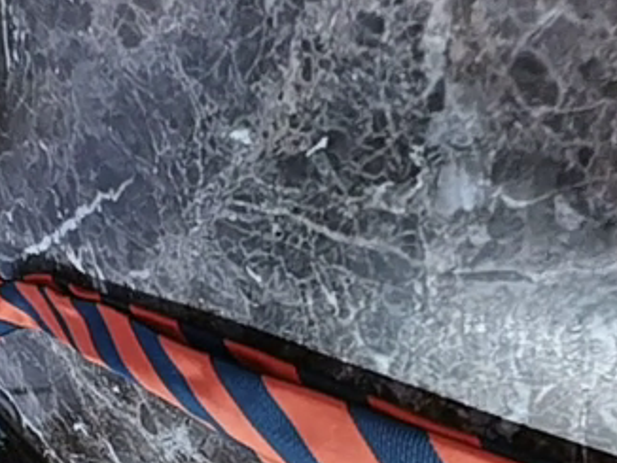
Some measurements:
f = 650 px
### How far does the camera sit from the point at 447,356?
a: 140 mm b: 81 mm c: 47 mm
a: 140 mm

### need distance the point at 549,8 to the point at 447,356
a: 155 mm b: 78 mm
b: 78 mm

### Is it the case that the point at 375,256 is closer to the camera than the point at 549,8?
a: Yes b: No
b: No

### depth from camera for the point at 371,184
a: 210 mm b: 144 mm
b: 144 mm

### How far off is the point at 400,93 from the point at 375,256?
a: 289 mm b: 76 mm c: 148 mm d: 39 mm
d: 39 mm

